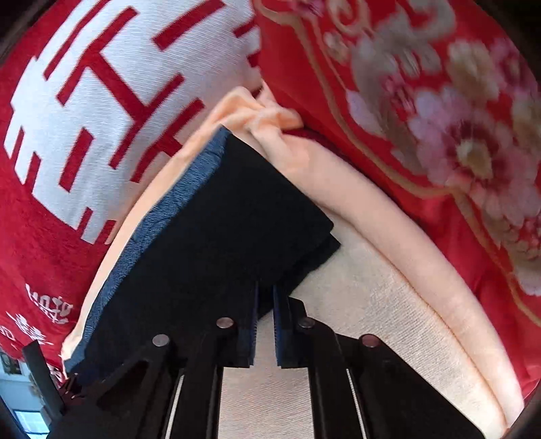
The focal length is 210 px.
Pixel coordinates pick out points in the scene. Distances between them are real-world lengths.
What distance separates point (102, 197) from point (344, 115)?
0.249 m

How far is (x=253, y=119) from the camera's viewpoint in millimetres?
155

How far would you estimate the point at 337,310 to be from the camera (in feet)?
0.357

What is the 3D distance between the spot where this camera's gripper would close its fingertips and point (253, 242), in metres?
0.029

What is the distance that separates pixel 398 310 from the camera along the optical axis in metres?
0.090

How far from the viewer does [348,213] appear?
0.115 m

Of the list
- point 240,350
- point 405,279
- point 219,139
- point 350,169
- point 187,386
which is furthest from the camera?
point 219,139

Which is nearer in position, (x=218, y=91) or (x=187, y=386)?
(x=187, y=386)

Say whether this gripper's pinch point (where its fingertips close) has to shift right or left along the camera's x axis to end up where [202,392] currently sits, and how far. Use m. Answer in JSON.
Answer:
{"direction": "left", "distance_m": 0.019}

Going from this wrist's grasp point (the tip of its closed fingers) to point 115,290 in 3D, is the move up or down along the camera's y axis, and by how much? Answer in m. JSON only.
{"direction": "down", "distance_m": 0.039}

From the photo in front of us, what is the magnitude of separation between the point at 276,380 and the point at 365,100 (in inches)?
6.46

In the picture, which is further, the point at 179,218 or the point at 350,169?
the point at 179,218

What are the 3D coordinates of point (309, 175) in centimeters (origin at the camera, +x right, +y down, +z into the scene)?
(3.0, -3.7, 13.9)

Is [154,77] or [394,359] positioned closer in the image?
[394,359]

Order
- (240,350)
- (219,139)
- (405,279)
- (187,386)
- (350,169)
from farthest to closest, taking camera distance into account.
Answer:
(219,139)
(350,169)
(405,279)
(240,350)
(187,386)

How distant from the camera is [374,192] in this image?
108 millimetres

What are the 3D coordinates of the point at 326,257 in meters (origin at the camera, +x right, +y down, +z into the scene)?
(0.037, 0.017, 0.122)

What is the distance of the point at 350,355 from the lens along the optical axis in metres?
0.062

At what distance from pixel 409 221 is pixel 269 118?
125mm

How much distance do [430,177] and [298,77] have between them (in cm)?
9.7

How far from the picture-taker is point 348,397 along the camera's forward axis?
4.1cm

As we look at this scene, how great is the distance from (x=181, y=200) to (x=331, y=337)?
16.5 cm

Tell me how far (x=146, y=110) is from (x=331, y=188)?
0.180 metres

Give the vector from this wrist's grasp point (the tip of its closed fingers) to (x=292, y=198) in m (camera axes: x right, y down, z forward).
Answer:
(0.016, -0.056, 0.002)

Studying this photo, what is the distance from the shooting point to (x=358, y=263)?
0.362ft

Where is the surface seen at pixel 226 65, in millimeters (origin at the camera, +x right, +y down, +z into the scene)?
(-39, -161, 157)

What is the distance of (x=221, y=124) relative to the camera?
185mm
